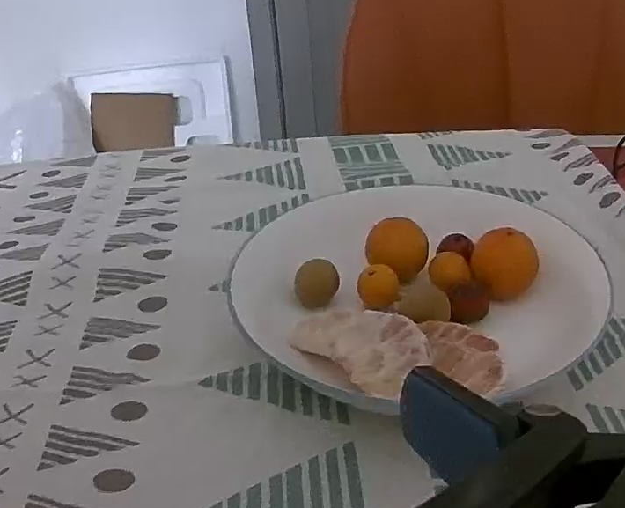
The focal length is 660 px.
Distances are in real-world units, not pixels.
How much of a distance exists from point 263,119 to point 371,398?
1.64 meters

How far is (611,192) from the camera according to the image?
459mm

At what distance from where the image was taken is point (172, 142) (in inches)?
71.33

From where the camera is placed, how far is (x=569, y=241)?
1.208ft

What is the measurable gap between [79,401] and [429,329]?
18.4 cm

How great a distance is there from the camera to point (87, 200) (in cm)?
53.1

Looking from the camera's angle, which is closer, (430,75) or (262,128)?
(430,75)

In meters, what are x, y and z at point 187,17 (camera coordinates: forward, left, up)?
(1.701, 0.329, 0.651)

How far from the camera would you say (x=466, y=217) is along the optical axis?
41.3cm

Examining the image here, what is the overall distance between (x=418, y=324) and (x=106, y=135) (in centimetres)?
162.9

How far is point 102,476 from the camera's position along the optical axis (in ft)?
0.91

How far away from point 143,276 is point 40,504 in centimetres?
18.8

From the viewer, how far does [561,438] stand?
3.33 inches

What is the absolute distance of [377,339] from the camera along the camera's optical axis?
31.5 centimetres

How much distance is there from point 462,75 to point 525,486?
0.81m

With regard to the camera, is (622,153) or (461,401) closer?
(461,401)

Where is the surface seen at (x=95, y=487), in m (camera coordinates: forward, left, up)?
(0.272, 0.094, -0.107)

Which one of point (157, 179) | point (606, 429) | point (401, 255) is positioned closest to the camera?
point (606, 429)

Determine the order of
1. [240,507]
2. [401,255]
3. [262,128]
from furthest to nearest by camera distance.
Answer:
[262,128] > [401,255] > [240,507]

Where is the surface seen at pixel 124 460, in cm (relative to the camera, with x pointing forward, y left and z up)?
(28.6, 8.4, -9.7)

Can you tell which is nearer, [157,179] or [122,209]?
[122,209]

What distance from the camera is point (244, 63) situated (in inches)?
69.96

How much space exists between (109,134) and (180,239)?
1.46 m
